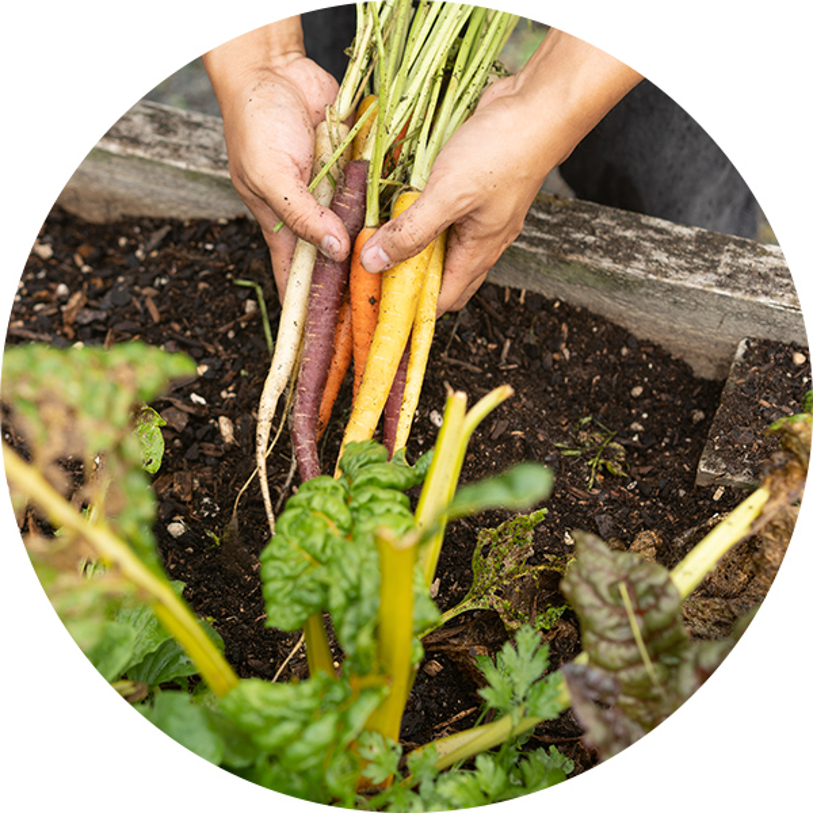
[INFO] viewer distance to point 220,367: 61.5 cm.
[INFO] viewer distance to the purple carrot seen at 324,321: 54.8 cm.
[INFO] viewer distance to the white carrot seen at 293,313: 55.6 cm.
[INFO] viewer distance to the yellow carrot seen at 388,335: 54.0 cm.
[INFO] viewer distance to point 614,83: 51.8 cm.
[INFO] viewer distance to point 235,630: 51.4 cm.
